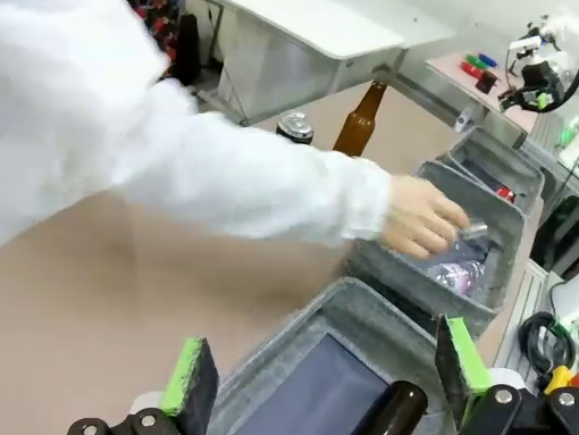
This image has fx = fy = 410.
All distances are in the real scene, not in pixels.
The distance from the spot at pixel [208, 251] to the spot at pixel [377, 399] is 29 centimeters.
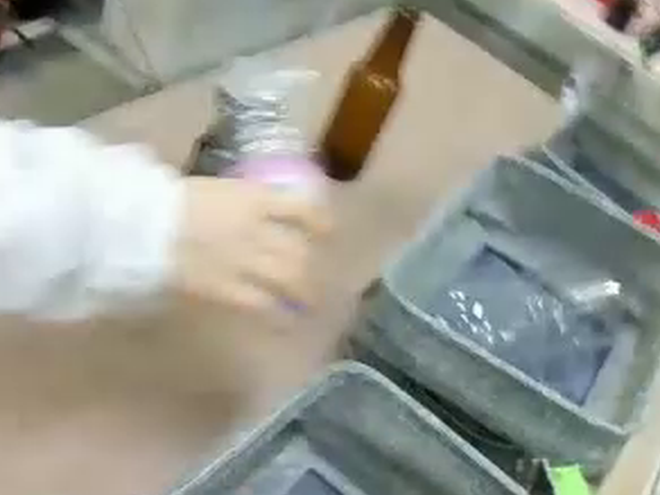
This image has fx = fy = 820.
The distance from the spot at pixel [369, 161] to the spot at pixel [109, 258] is 47 centimeters.
